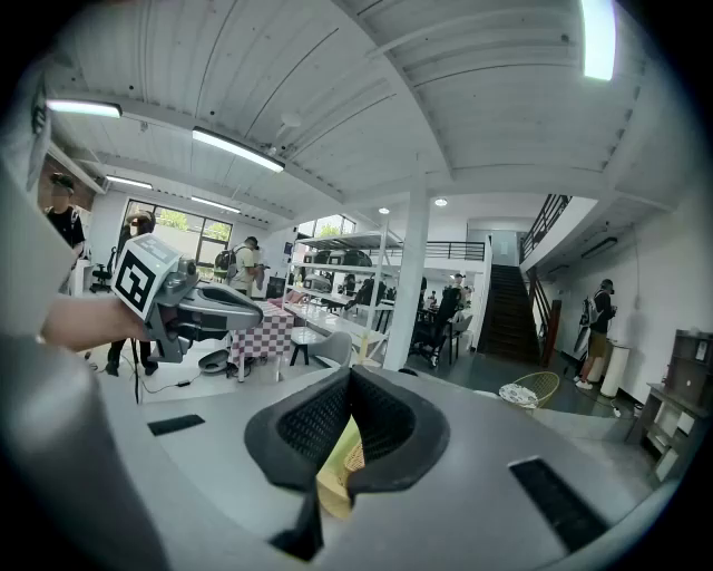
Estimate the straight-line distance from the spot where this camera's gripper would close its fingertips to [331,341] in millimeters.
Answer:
1497

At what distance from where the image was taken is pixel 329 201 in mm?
3377

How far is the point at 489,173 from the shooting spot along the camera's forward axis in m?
1.475

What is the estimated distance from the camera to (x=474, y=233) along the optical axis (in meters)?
6.246

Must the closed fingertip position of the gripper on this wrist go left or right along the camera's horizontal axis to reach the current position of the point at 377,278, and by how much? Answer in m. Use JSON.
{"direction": "right", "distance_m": 0.246}

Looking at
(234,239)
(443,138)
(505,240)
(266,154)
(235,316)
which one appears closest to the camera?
(235,316)

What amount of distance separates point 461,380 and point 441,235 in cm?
665.6

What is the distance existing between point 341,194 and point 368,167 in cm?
93.5

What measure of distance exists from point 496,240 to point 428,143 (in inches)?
267.10

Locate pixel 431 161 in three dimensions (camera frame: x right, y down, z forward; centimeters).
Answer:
(97.3, -153.0, 174.7)

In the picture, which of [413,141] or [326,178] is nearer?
[413,141]

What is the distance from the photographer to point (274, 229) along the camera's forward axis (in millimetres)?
5007

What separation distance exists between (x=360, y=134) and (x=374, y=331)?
99.38 inches

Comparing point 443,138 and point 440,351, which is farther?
point 440,351

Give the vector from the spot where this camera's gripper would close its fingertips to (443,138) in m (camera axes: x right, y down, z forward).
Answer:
(0.960, -1.585, 1.238)

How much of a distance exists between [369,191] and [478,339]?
3486mm

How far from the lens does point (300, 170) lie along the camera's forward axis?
224.7cm

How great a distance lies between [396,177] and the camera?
89.03 inches

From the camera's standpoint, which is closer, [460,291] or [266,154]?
[266,154]

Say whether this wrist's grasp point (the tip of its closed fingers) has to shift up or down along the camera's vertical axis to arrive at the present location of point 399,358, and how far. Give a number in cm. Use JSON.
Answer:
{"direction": "down", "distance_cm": 89.2}

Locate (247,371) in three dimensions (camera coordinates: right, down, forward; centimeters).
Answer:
(-128.6, 108.1, 168.8)

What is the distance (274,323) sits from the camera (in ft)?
5.640

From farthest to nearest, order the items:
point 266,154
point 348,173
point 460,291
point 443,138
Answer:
1. point 348,173
2. point 460,291
3. point 266,154
4. point 443,138

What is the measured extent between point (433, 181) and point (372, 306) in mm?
1827

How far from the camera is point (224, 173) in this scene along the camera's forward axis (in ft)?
7.714

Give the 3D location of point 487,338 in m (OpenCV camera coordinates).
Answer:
(2.719, 1.152, 2.829)

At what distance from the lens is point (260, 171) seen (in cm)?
237.7
